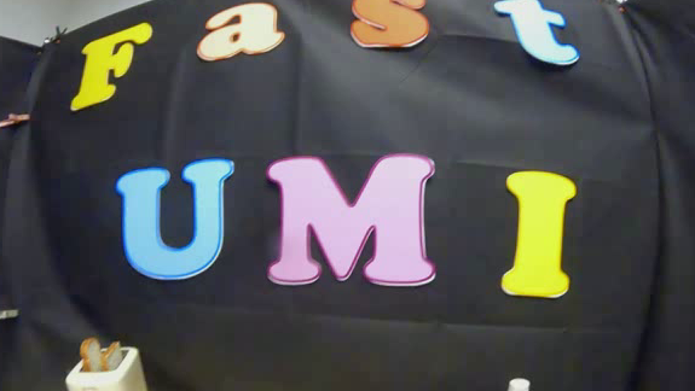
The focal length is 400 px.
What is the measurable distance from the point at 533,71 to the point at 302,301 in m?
0.817

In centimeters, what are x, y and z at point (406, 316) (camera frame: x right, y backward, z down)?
(12.3, -75.9, 27.7)

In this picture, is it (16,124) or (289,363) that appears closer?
(289,363)

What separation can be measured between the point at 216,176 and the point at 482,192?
56.9 centimetres

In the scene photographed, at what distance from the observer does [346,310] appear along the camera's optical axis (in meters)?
0.771

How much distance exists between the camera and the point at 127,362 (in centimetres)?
61.9

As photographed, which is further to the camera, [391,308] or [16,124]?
[16,124]

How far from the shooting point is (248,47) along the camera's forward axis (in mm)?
911

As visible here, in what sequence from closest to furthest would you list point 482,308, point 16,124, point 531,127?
point 482,308
point 531,127
point 16,124

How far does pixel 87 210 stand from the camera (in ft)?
2.910

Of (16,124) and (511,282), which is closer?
(511,282)

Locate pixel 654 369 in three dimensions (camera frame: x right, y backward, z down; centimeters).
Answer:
(75.5, -64.5, 39.5)

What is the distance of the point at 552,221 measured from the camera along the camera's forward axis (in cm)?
77.6

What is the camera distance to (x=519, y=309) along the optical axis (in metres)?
0.745

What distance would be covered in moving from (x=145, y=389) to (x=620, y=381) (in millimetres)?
1139

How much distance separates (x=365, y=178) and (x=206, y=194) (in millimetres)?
351

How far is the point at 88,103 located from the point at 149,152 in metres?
0.338

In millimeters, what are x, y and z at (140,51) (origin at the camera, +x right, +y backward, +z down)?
(-559, -963, -524)

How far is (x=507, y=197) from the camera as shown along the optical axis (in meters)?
0.793

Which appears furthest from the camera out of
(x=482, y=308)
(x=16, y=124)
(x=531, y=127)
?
(x=16, y=124)

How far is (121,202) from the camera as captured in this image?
2.876 feet

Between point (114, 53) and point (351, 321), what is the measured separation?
110.1 centimetres

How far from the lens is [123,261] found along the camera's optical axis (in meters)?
0.847
